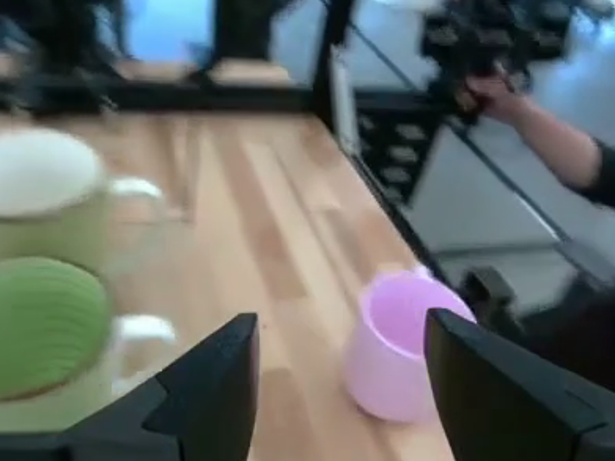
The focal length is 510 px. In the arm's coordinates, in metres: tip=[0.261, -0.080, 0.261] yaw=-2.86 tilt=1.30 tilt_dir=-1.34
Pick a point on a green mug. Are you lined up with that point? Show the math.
Green mug: at (13, 324)
Where the gripper would land if lowered straight down: below the picture
Gap right in the picture ≈ -0.132 m
Gap up in the picture ≈ 0.106 m
Picture right, in the arm's axes = (cos(yaw), sin(yaw)) = (cos(-2.86), sin(-2.86)) = (-0.961, -0.278)
Picture up, in the arm's axes = (-sin(yaw), cos(yaw)) = (0.278, -0.961)
Move = gap right * picture right + gap up * picture up = -0.132 * (-0.961, -0.278) + 0.106 * (0.278, -0.961) = (0.156, -0.065) m
New position = tip + move = (0.261, -0.080) + (0.156, -0.065) = (0.417, -0.145) m
Distance to move = sqrt(0.156^2 + (-0.065)^2) = 0.169 m
Lined up (within 0.02 m)? 0.169 >= 0.02, so no
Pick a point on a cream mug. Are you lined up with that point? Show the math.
Cream mug: at (29, 192)
Where the gripper would land if lowered straight down: below the picture
Gap right in the picture ≈ -0.155 m
Gap up in the picture ≈ 0.191 m
Picture right, in the arm's axes = (cos(yaw), sin(yaw)) = (cos(-2.86), sin(-2.86)) = (-0.961, -0.278)
Picture up, in the arm's axes = (-sin(yaw), cos(yaw)) = (0.278, -0.961)
Move = gap right * picture right + gap up * picture up = -0.155 * (-0.961, -0.278) + 0.191 * (0.278, -0.961) = (0.202, -0.140) m
New position = tip + move = (0.261, -0.080) + (0.202, -0.140) = (0.463, -0.220) m
Distance to move = sqrt(0.202^2 + (-0.140)^2) = 0.246 m
Lined up (within 0.02 m)? 0.246 >= 0.02, so no
